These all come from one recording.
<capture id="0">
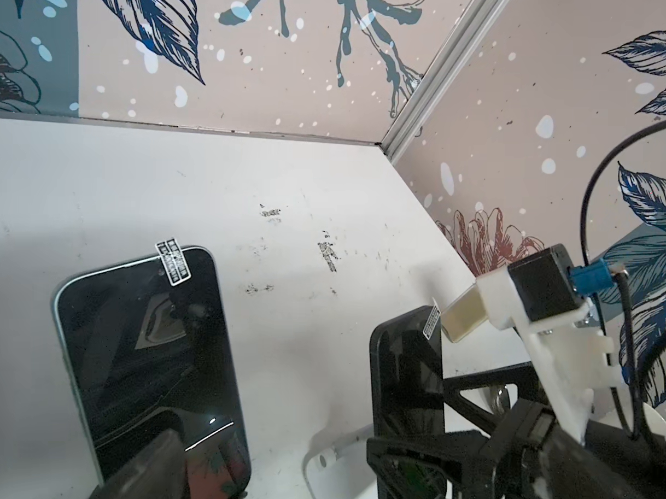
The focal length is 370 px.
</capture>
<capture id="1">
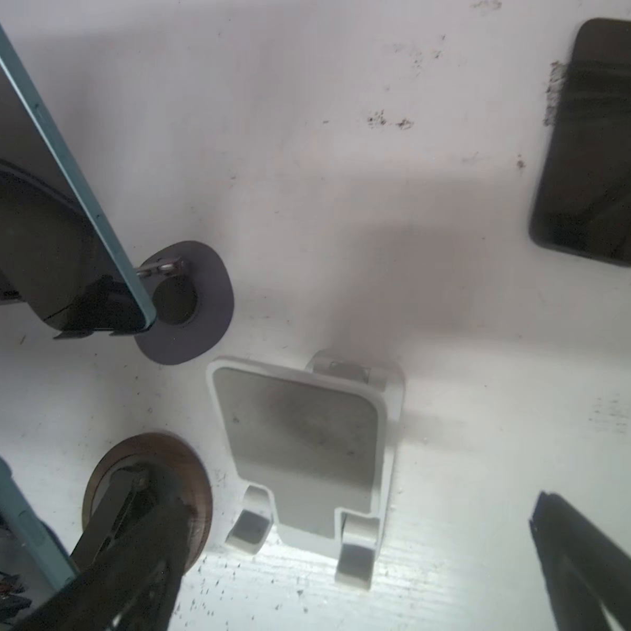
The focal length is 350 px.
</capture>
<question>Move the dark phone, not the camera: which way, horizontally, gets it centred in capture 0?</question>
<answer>right</answer>
